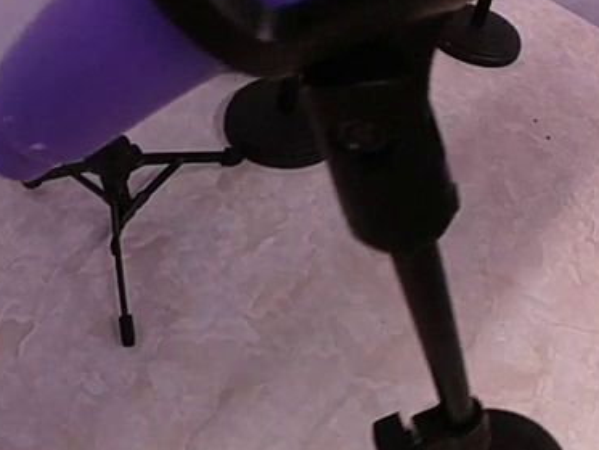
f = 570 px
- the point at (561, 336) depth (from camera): 0.401 m.
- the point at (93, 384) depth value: 0.358 m.
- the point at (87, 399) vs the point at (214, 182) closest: The point at (87, 399).
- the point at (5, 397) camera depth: 0.345 m.
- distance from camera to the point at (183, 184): 0.465 m.
